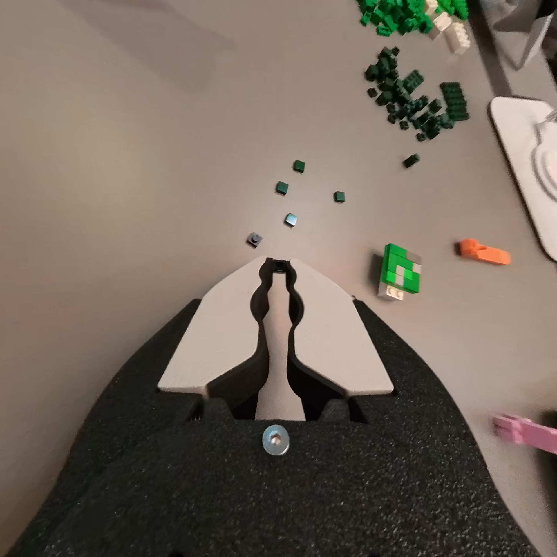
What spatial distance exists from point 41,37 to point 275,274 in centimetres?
20.5

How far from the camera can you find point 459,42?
0.953 ft

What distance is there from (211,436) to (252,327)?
36 mm

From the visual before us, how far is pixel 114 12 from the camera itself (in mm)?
161

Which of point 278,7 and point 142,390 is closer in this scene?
point 142,390

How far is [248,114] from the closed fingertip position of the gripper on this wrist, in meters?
0.127

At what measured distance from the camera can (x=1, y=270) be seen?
0.388ft

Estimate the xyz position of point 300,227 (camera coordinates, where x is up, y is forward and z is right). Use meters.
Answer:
(0.039, 0.181, 0.017)

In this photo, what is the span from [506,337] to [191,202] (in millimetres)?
317

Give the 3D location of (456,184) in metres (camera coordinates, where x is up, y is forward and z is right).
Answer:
(0.101, 0.253, 0.192)

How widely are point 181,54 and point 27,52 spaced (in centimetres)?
9.0

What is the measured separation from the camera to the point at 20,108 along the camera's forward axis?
0.438 ft

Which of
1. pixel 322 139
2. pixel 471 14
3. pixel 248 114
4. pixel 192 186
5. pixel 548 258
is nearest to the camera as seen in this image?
pixel 192 186

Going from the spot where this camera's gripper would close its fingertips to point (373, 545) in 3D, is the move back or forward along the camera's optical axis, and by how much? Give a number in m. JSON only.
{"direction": "back", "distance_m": 0.106}

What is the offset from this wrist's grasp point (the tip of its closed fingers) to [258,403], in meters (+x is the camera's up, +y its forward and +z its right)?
(-0.088, 0.004, -0.013)

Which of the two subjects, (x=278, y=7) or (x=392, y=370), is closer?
(x=392, y=370)

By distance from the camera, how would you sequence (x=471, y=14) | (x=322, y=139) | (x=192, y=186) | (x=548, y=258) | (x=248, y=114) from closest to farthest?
(x=192, y=186) < (x=248, y=114) < (x=322, y=139) < (x=548, y=258) < (x=471, y=14)

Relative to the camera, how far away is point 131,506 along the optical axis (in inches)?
1.60

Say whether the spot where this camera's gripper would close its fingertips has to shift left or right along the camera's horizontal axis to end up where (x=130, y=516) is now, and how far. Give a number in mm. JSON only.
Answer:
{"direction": "left", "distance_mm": 26}

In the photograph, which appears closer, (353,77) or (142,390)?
(142,390)

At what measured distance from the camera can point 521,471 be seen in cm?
20.8

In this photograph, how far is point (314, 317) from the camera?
0.282 ft

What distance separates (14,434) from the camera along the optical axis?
0.359 ft

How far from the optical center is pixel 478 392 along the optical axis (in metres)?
0.209

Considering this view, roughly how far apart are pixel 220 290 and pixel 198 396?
4.5cm

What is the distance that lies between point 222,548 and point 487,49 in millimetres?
558

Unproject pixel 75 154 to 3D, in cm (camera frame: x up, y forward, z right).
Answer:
(7.4, 13.9, -12.0)
